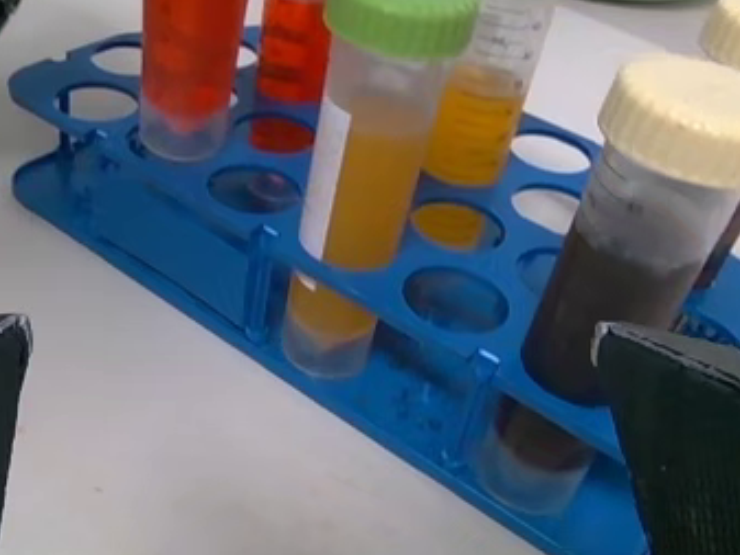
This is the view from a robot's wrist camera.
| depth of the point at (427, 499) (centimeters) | 24.0 |
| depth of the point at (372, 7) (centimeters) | 18.5 |
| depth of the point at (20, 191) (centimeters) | 29.6 |
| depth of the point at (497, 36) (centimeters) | 24.7 |
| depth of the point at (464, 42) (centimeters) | 19.6 |
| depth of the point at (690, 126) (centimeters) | 16.7 |
